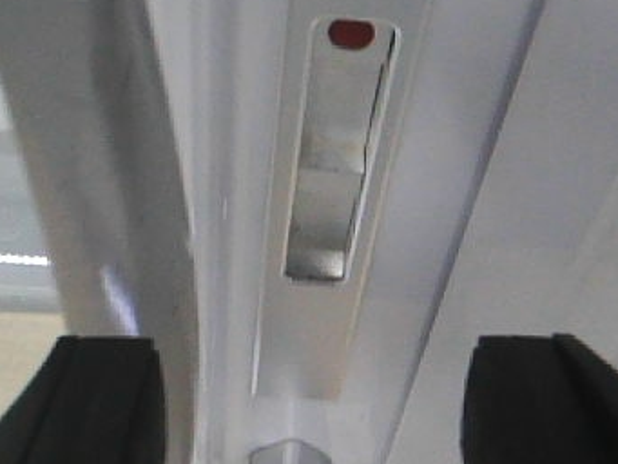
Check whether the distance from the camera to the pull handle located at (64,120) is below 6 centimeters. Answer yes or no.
No.
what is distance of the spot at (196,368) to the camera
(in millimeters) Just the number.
174
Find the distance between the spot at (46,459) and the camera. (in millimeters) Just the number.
85
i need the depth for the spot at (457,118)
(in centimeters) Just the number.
19.7
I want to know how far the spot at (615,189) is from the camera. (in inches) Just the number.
8.1
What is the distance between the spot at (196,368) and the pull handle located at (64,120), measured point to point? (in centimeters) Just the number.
6.9
